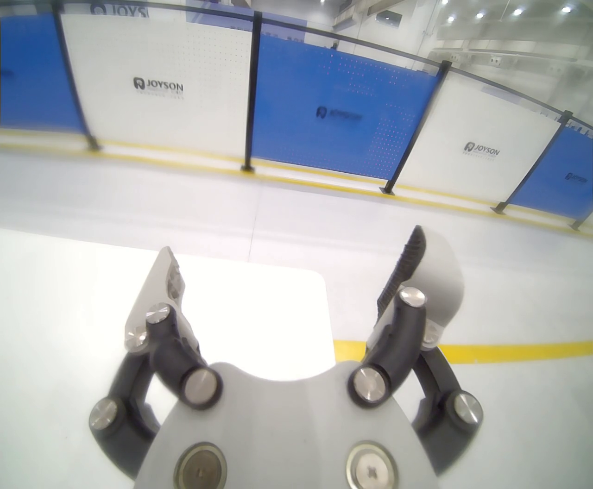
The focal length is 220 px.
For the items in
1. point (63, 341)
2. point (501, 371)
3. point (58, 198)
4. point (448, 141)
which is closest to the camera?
point (63, 341)

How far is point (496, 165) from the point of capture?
2.23 meters

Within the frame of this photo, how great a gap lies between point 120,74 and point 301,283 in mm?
2305

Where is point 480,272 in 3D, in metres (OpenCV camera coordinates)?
(1.381, 0.277, 1.595)

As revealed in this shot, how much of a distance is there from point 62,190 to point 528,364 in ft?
10.55

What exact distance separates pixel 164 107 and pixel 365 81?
168.4cm

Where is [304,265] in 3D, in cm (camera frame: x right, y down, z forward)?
(6.6, 18.7, 137.3)

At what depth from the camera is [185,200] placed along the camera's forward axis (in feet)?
5.42

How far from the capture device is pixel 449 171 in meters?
2.27

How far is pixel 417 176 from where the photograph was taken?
231.3 centimetres

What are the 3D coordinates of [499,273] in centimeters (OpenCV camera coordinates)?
(156.9, 29.2, 162.1)

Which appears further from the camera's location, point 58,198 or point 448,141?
point 448,141

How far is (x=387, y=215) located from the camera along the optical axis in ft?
6.40

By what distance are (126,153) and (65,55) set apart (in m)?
0.84

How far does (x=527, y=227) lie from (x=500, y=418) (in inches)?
89.06

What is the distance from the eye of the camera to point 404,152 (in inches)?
83.74

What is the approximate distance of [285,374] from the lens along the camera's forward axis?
0.33 meters

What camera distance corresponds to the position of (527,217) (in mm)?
2431

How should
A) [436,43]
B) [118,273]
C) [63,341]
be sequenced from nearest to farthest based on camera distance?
[63,341]
[118,273]
[436,43]

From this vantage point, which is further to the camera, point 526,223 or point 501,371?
point 526,223

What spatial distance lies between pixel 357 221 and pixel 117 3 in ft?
7.72

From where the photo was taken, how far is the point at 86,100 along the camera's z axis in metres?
1.78

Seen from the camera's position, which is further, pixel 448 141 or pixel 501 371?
pixel 448 141
